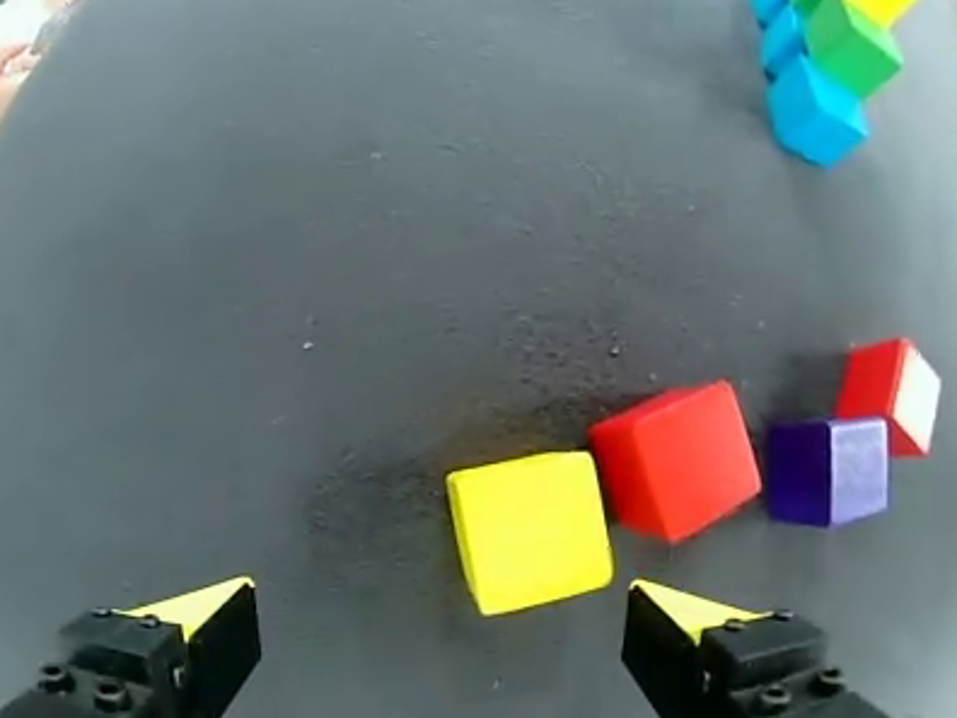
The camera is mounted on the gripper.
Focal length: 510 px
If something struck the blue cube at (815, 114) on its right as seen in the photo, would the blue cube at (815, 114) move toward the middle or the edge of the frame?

the middle

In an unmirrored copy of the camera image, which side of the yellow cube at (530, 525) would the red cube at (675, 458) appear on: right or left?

right

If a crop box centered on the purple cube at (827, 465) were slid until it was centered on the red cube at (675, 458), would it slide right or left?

left

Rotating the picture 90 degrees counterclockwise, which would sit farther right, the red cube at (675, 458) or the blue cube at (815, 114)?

the red cube

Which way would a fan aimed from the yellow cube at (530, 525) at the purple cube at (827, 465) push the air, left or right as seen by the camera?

right

